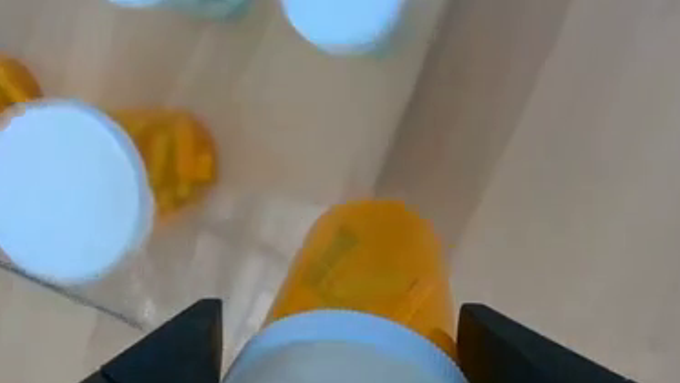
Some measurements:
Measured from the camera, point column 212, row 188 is 0.206 metres away.
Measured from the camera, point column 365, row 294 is 0.106 metres away.
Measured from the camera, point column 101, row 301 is 0.221 metres away.
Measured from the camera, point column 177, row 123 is 0.196 metres away.
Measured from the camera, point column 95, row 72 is 0.204 metres away.
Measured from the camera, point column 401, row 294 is 0.109 metres away.
